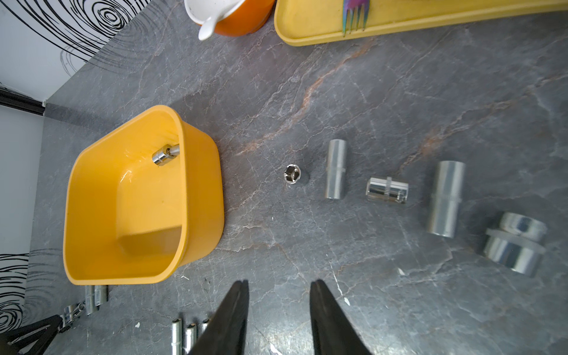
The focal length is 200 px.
[request] Advance the TCP 5.4 in along its approach direction: would it remain short of the yellow tray seen at (306, 20)?
[reply] Yes
[request] Checking: how far is the thin socket seen at (336, 168) from my camera right now (inches)? Roughly is fine.
[reply] 7
[request] Please give the horizontal and the vertical move that line up the jaws with the yellow tray seen at (306, 20). (in inches) Roughly is fine.
[reply] right: 1, then up: 5
[request] For alignment with the thin socket seen at (336, 168), how should the TCP move sideways and vertically in the tool frame (inches)? Roughly is fine.
[reply] right: 2, then up: 1
